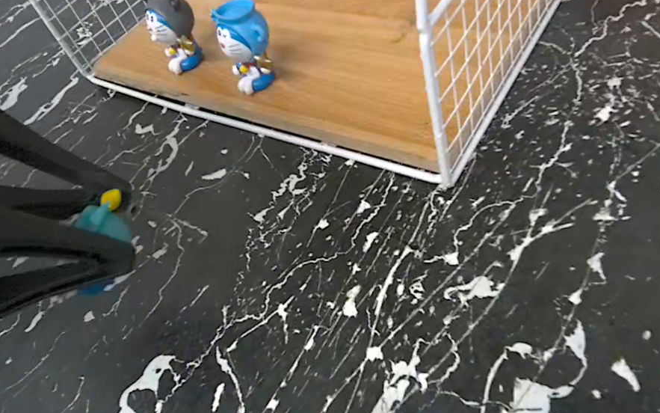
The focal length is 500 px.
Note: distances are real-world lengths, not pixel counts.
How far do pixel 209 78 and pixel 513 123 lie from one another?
19.2 centimetres

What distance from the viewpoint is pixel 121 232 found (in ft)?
0.613

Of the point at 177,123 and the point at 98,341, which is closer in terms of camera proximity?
the point at 98,341

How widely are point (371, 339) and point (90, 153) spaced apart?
23.9 centimetres

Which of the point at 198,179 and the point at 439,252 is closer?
the point at 439,252

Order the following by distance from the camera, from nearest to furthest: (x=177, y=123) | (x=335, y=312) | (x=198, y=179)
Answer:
1. (x=335, y=312)
2. (x=198, y=179)
3. (x=177, y=123)

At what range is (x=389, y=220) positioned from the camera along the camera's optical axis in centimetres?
24.0

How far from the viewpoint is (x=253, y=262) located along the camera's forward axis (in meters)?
0.249

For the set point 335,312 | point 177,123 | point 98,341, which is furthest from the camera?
point 177,123

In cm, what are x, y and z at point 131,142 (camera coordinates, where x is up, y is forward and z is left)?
(3.8, 34.0, 12.8)

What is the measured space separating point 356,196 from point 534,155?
8.9cm

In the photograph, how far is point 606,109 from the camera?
243 mm

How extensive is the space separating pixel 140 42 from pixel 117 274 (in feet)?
0.824

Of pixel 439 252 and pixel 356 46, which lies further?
pixel 356 46

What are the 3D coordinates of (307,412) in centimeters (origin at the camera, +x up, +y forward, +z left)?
(-7.6, 19.5, 0.8)

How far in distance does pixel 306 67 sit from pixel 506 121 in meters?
0.125

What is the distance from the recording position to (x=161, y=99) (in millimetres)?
355

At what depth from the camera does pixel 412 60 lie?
289 mm

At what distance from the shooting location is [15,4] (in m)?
0.551

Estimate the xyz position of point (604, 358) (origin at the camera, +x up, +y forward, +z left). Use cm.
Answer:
(-5.2, 17.4, -10.0)

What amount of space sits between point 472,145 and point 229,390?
0.155 metres

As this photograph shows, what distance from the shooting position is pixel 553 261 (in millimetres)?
202

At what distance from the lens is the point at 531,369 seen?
179mm
